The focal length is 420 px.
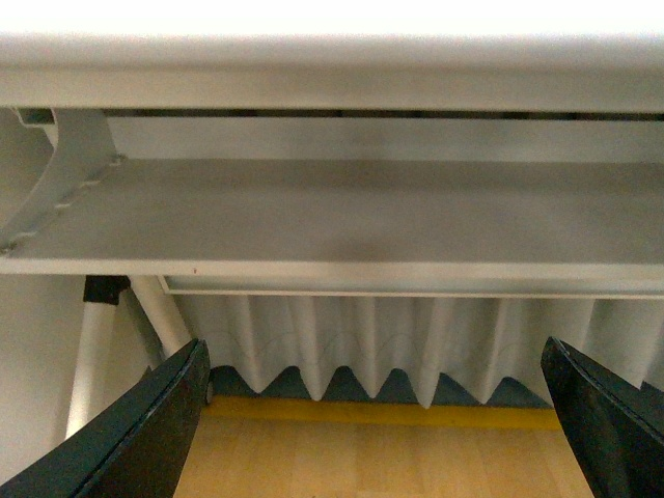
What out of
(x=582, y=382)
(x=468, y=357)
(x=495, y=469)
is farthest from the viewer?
(x=468, y=357)

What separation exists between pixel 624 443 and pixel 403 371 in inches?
33.57

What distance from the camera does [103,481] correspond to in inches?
2.44

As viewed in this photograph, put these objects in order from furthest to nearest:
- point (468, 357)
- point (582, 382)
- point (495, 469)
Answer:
point (468, 357)
point (495, 469)
point (582, 382)

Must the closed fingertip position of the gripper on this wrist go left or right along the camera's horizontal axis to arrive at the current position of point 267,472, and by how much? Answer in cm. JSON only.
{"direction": "left", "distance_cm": 12.6}

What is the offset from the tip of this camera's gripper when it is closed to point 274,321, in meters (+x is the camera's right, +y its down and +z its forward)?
(-0.123, 0.110, 0.723)

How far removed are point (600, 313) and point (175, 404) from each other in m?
0.88

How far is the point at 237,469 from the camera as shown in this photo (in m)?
0.75

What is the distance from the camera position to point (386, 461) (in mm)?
765

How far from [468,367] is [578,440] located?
2.653 ft

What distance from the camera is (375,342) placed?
79.2 cm

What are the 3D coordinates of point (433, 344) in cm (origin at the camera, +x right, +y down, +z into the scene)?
(18.7, 16.5, 76.0)

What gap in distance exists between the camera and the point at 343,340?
849mm

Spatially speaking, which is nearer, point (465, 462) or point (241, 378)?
point (465, 462)

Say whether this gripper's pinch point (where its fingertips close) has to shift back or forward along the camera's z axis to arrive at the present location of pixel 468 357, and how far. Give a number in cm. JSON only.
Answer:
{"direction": "forward", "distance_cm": 73.4}

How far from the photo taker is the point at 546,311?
0.78m

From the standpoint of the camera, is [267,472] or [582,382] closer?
[582,382]

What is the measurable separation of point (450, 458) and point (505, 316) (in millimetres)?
281

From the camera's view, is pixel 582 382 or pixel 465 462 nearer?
pixel 582 382

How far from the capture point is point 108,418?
0.239ft

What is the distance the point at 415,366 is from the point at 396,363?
1.50 inches

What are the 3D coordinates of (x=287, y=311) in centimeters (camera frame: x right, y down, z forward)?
(-8.6, 11.2, 81.6)

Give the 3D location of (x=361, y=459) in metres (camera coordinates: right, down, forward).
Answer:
(0.056, 0.378, 0.764)

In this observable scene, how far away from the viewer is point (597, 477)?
0.269 ft

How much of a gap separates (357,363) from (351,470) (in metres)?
0.20

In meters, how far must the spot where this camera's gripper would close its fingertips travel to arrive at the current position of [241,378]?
0.83

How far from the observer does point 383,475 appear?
745 millimetres
